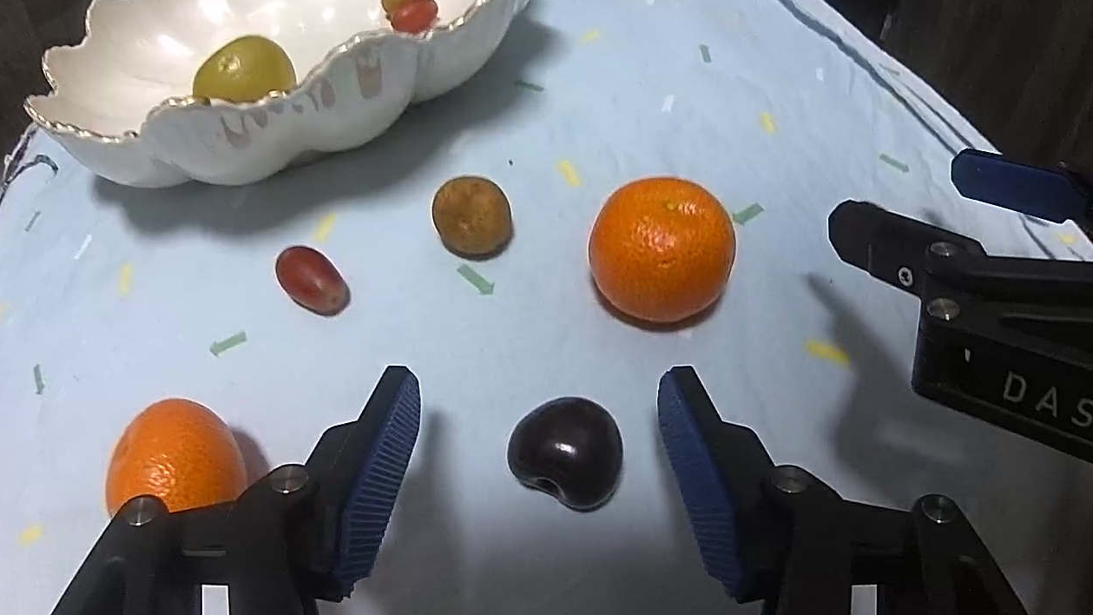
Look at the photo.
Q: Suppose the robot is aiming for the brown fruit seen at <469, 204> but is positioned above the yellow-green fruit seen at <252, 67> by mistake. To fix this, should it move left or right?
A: right
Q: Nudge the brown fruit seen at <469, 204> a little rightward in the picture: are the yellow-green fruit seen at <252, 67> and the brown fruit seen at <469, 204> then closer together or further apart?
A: further apart
